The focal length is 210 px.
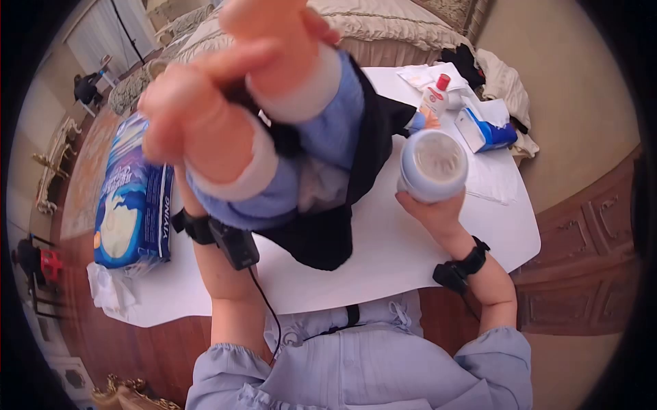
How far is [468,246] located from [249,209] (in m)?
0.296

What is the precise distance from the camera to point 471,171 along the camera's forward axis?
0.375m

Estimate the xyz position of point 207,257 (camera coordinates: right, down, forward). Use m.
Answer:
(-0.133, 0.056, 0.197)

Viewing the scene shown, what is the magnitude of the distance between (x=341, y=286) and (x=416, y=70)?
560mm

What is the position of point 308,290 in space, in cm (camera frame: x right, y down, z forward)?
(-3.2, 13.0, 30.6)

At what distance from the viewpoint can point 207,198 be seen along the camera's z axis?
0.108 metres

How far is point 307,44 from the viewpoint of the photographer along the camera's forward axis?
75mm

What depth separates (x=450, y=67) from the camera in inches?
15.40

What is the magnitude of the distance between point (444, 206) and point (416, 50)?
49.79 inches

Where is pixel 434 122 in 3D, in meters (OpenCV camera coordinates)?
(0.195, -0.156, 0.330)

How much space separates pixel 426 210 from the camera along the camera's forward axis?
0.779 ft

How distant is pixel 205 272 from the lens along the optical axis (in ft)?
0.707

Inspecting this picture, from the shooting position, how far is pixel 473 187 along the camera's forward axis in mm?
366

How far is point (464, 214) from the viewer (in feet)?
1.190

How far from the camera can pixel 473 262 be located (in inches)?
10.22
